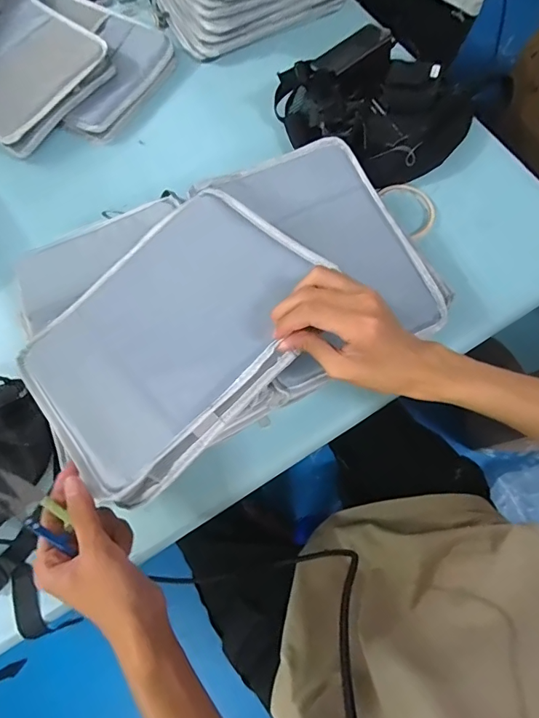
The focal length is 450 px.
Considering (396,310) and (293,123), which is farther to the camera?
(293,123)

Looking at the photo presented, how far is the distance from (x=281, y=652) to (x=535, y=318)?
60.2 centimetres

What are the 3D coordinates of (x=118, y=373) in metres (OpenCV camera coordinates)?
(-0.146, 0.014, 0.439)

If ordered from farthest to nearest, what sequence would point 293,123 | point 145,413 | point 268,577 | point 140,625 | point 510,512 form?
point 510,512, point 293,123, point 268,577, point 145,413, point 140,625

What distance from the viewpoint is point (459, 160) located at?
637mm

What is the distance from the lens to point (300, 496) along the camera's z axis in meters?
1.209

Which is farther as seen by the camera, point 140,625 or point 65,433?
point 65,433

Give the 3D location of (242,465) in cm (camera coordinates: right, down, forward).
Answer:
(-3.2, 12.8, 54.4)

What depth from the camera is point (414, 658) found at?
16.55 inches

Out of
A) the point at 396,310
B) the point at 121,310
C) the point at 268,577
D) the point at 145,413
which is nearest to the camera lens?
the point at 145,413

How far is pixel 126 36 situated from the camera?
732mm

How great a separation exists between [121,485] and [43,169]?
56.6cm

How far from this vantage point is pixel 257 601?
579 mm

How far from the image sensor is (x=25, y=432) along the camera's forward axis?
1.717 feet

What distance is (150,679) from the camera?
0.347 m

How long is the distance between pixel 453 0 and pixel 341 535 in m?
1.185

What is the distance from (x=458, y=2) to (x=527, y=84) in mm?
252

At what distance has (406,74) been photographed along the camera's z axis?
0.674 m

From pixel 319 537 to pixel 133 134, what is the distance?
0.669 m

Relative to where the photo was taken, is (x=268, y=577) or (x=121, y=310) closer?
(x=121, y=310)

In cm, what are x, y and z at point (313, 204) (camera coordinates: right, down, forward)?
(5.6, -19.6, 56.1)

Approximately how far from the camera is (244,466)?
1.784 ft

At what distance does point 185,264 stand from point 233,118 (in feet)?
1.232
